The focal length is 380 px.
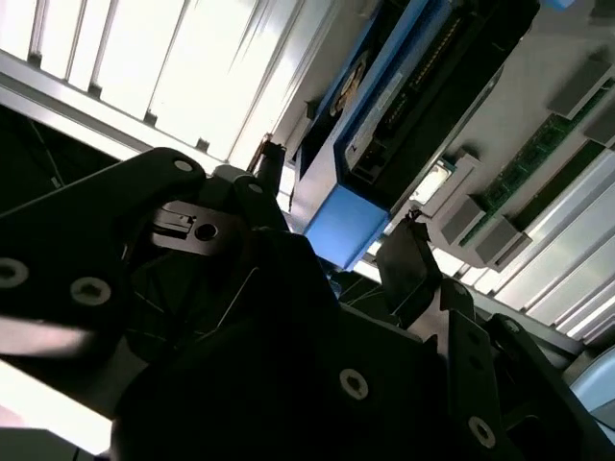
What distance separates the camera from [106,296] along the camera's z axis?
0.061 meters

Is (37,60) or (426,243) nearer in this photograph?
(426,243)

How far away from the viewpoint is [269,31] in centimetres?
23.6

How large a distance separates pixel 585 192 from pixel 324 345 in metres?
0.310

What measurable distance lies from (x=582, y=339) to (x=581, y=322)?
2.6cm

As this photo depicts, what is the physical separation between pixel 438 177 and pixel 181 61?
189 millimetres

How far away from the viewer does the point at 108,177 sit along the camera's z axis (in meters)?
0.085

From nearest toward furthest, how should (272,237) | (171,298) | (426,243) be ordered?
(272,237)
(426,243)
(171,298)

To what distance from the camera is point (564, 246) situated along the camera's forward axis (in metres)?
0.314

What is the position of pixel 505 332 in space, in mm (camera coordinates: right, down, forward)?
(60, 31, 113)

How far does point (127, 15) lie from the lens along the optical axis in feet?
0.762

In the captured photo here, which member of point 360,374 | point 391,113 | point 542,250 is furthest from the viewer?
point 542,250

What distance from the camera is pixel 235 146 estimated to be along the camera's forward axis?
10.79 inches

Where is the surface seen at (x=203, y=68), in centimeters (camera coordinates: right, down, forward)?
(-6.7, -10.5, 24.8)

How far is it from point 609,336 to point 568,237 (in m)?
0.131

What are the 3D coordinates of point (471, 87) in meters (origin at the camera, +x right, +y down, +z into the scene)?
(0.047, -0.040, 0.107)

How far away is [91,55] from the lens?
9.59 inches

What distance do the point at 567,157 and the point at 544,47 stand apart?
8.0cm

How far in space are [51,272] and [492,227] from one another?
296mm

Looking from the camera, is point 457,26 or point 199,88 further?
point 199,88

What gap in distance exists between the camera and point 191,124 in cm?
26.6

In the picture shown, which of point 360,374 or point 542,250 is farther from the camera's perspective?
point 542,250

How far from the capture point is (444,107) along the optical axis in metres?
0.110
